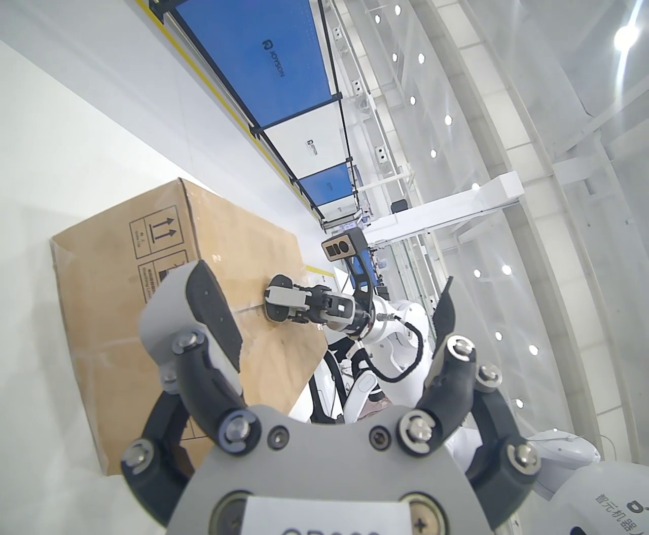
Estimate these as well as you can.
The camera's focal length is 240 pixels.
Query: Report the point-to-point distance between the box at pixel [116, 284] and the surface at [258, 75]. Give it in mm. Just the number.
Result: 2886
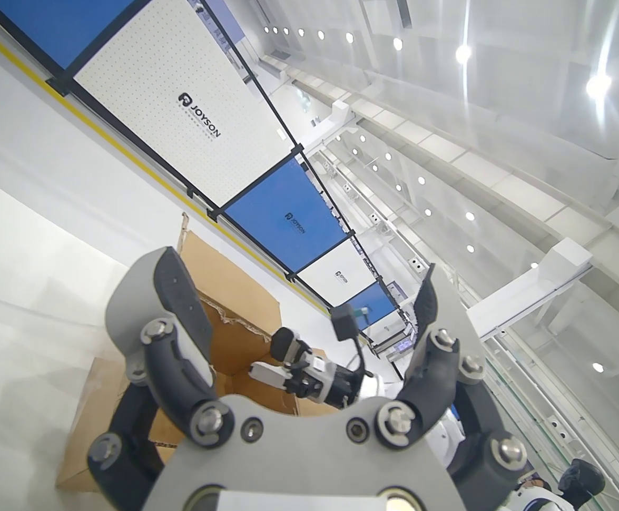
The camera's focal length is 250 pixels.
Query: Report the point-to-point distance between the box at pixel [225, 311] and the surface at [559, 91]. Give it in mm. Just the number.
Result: 7776
